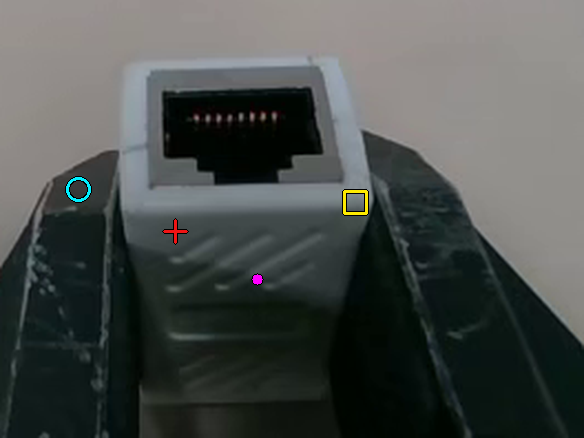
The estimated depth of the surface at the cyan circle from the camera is 3 inches.
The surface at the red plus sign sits 3 inches from the camera.
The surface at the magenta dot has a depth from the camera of 3 inches.
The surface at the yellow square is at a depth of 3 inches.
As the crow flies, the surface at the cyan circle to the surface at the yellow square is 1 inch.
